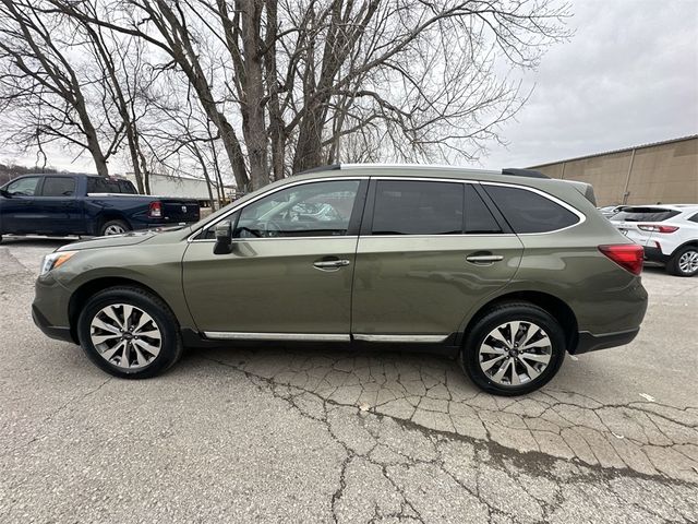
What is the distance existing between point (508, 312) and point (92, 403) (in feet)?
10.5

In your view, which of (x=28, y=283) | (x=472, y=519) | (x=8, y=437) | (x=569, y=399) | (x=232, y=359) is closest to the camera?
(x=472, y=519)

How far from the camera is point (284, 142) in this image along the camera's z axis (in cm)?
1029

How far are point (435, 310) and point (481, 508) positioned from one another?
120 cm

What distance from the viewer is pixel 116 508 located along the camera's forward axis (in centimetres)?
160

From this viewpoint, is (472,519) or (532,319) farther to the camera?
(532,319)

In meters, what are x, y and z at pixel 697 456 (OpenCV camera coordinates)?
(2.20, 1.23, 2.00)

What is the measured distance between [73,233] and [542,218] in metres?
10.1

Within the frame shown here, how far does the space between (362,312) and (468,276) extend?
841 mm

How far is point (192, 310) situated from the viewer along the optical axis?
8.45 feet

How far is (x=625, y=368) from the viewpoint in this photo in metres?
3.06

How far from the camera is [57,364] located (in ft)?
9.50

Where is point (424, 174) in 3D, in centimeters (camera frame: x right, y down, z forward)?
(60, -70, 253)

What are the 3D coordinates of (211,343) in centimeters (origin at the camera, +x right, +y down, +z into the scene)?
(-116, 68, 268)

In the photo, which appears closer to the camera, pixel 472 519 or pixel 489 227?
pixel 472 519

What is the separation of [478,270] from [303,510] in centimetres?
184

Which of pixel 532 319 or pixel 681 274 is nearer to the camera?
pixel 532 319

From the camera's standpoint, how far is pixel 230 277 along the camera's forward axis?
97.7 inches

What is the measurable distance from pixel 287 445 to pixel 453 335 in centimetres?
143

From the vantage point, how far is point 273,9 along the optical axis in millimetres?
8516

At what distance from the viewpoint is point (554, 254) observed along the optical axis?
2.35 meters

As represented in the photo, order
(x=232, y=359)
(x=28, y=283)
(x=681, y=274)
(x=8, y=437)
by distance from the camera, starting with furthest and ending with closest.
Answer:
(x=681, y=274)
(x=28, y=283)
(x=232, y=359)
(x=8, y=437)

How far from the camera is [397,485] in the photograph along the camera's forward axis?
5.78 feet
